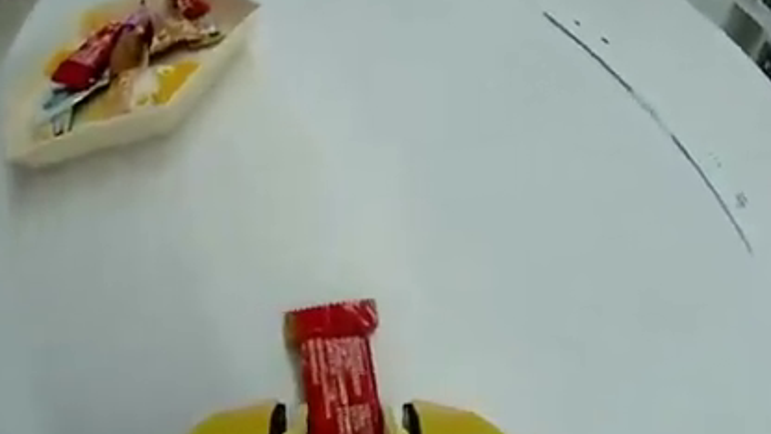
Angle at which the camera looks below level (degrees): 56
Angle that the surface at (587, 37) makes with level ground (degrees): 0
